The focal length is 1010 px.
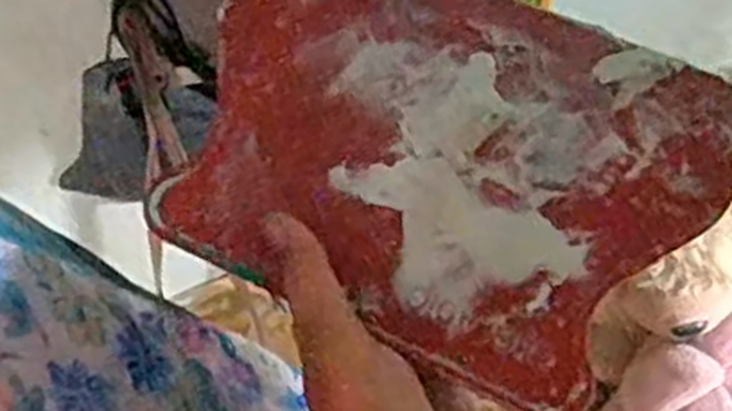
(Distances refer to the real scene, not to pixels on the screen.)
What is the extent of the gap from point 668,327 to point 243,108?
1.411ft

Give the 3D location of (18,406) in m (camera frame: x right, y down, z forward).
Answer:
(-0.123, 0.071, 0.369)

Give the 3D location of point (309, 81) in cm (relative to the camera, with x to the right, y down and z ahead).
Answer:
(-2.2, -4.8, 39.4)

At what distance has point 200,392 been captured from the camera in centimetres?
45.1

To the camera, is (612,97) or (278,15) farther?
(278,15)

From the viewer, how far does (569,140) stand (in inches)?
14.39

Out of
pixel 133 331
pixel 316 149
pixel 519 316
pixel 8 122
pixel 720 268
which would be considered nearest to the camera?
pixel 519 316

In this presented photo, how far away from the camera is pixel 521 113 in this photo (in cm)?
37.2

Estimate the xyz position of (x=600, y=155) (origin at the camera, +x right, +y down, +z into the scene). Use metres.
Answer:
(0.085, -0.018, 0.362)

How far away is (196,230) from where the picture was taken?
38.4 centimetres

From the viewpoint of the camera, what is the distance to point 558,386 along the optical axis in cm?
33.9

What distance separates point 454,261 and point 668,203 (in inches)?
3.10

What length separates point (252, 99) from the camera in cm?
39.8

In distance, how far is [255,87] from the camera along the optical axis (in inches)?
15.72

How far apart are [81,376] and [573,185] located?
0.201 m

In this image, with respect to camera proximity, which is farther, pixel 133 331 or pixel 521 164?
pixel 133 331

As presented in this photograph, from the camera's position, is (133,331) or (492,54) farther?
(133,331)

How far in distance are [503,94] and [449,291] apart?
0.078m

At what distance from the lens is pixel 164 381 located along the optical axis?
1.420 ft

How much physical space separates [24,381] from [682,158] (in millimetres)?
250

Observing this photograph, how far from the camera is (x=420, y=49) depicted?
0.388m

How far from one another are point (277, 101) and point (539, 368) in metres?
0.145

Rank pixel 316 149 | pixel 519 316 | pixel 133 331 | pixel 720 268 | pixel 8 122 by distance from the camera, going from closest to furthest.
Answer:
pixel 519 316, pixel 316 149, pixel 133 331, pixel 8 122, pixel 720 268
